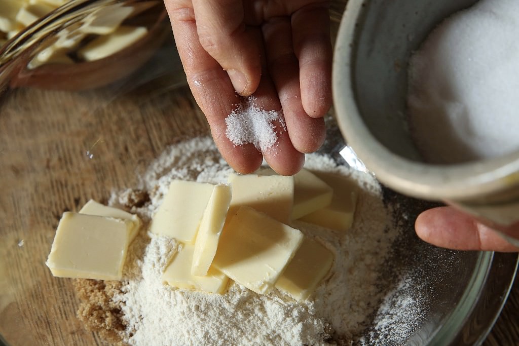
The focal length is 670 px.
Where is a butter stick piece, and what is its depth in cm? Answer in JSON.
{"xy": [211, 230], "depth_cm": 29.6}
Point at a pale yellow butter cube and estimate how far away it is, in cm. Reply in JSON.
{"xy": [255, 250], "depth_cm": 30.2}
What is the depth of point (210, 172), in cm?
36.7
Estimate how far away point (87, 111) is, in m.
0.383
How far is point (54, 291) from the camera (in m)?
0.335
